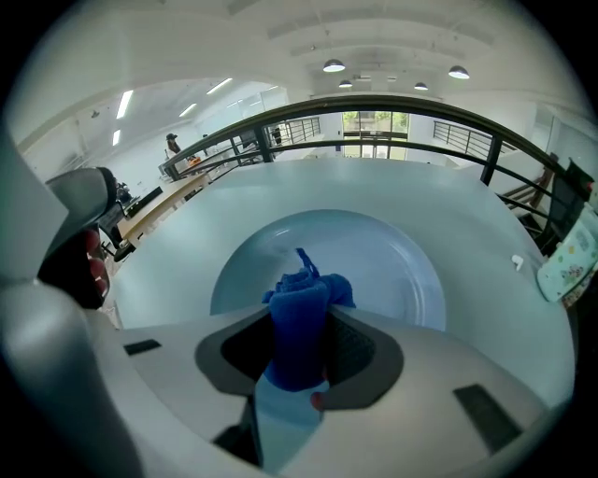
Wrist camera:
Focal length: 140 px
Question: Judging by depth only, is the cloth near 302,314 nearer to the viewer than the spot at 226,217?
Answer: Yes

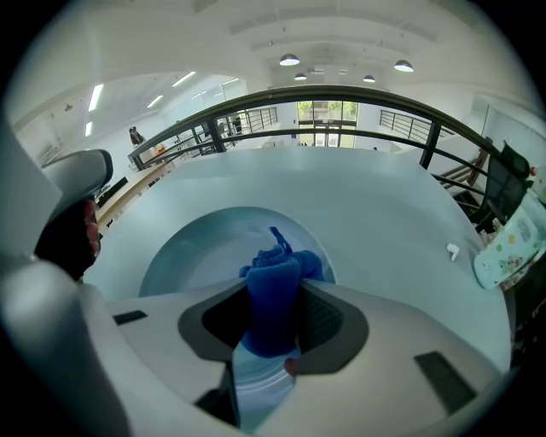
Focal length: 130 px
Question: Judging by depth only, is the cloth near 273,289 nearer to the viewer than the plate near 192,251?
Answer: Yes

